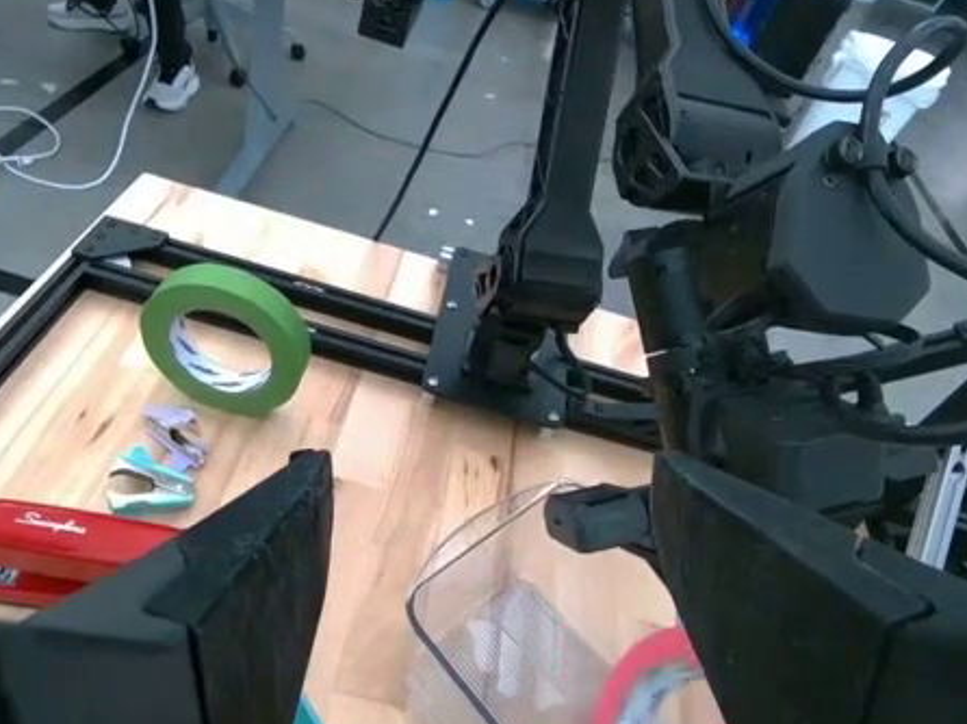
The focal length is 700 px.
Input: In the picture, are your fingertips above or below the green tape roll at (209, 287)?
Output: below
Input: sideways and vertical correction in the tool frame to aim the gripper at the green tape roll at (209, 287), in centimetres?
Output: left by 16.3 centimetres and down by 5.5 centimetres
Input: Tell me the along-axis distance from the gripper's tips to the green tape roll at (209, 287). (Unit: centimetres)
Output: 36.3 centimetres
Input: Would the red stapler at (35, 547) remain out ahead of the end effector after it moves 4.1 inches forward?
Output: yep
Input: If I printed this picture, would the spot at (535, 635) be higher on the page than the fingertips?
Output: nope
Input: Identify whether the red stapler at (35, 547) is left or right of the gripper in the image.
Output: left
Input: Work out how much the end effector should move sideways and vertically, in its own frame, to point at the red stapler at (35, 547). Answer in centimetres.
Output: left by 23.0 centimetres and down by 16.8 centimetres
